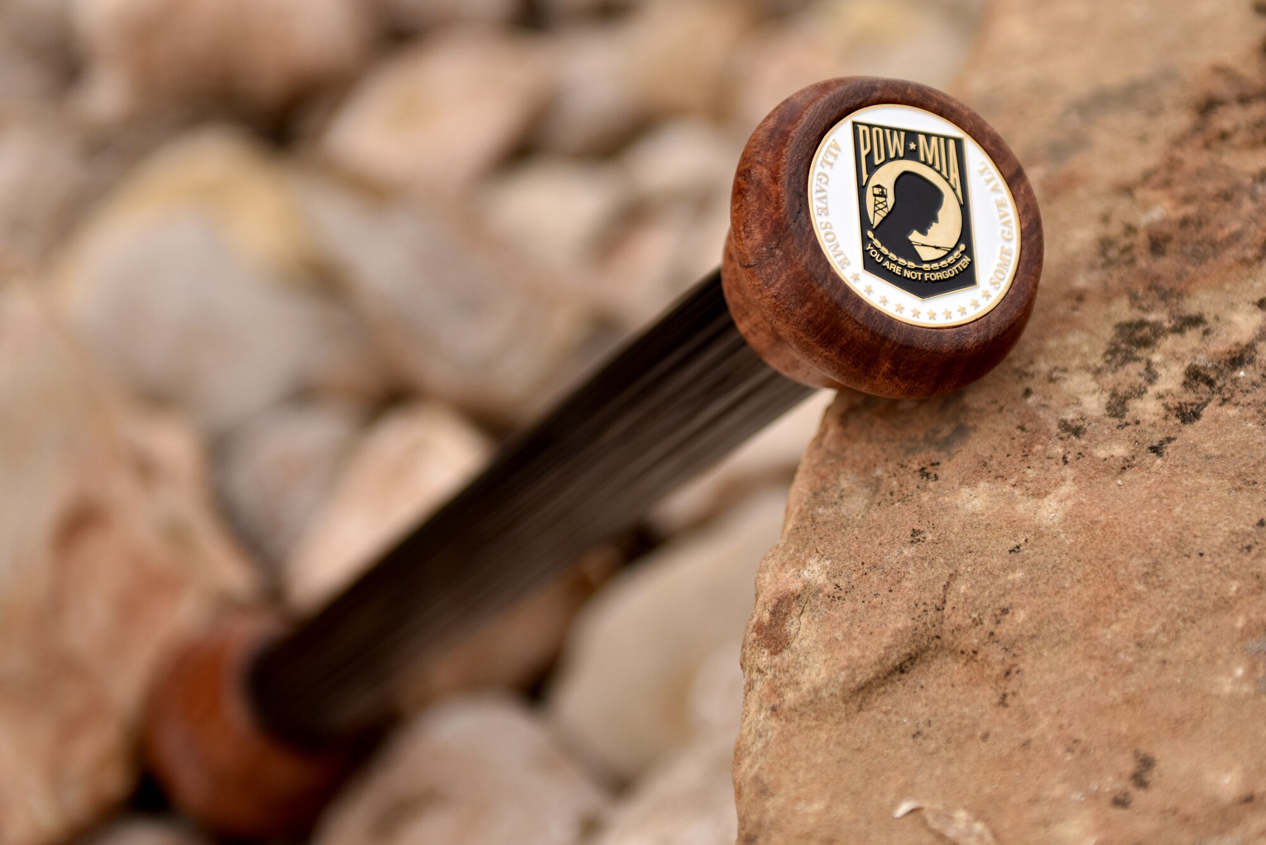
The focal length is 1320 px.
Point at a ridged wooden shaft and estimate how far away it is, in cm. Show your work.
Position in the image: (526, 516)
Edge pixels: (264, 721), (747, 345)
Apparent span = sqrt((747 - 264)^2 + (721 - 345)^2) = 612 px
Real span ≈ 13.2 cm
Distance = focal length * real span / apparent span = 1320 * 13.2 / 612 = 28.5 cm
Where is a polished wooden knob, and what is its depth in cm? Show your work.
Position in the image: (880, 240)
Edge pixels: (771, 111), (989, 369)
Apparent span = sqrt((989 - 771)^2 + (369 - 111)^2) = 338 px
Real span ≈ 5.4 cm
Distance = focal length * real span / apparent span = 1320 * 5.4 / 338 = 21.1 cm
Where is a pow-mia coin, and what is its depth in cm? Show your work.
Position in the image: (913, 216)
Edge pixels: (839, 123), (989, 310)
Apparent span = sqrt((989 - 839)^2 + (310 - 123)^2) = 240 px
Real span ≈ 3.9 cm
Distance = focal length * real span / apparent span = 1320 * 3.9 / 240 = 21.4 cm
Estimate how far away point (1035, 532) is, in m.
0.21
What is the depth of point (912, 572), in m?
0.21
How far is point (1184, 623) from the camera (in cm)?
19.9
